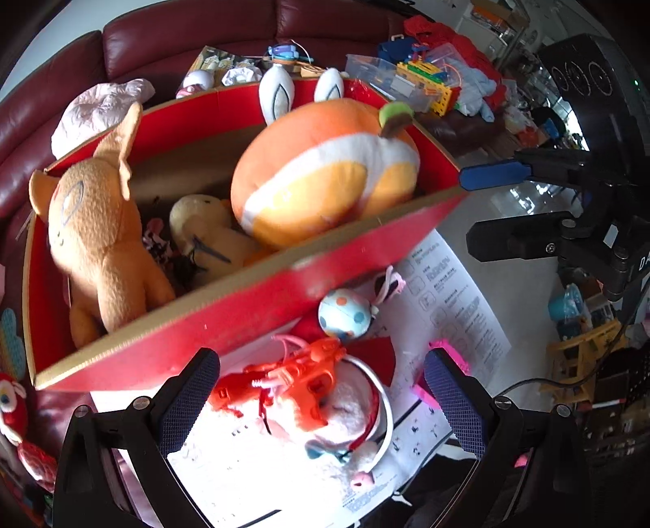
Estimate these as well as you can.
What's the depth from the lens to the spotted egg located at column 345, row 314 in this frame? Its depth is about 32.0 centimetres.
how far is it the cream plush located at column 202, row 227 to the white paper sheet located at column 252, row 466 About 34.6 centimetres.
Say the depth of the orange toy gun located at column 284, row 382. About 28.6 centimetres from the camera.
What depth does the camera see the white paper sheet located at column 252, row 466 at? About 28.1 centimetres.
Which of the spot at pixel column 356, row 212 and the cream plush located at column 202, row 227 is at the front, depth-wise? That's the spot at pixel column 356, row 212.
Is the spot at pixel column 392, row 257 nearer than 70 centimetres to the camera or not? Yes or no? yes
